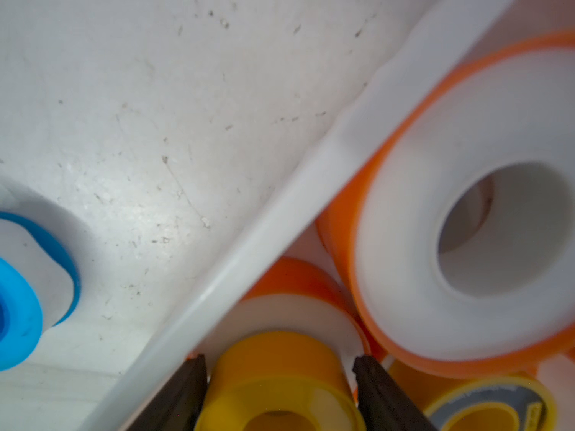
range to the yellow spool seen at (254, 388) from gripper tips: 0.9 in
